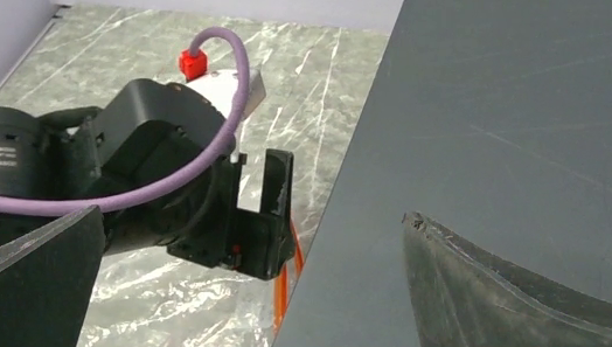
What distance separates the surface at (424, 265) from the surface at (491, 13)?
(a) 96 millimetres
(b) 217 millimetres
(c) 327 millimetres
(d) 145 millimetres
b
Range to the surface at (245, 335)?
(a) 253 millimetres
(b) 528 millimetres
b
How far away from the viewer does the surface at (161, 200) sit?
(a) 298 millimetres
(b) 175 millimetres
a
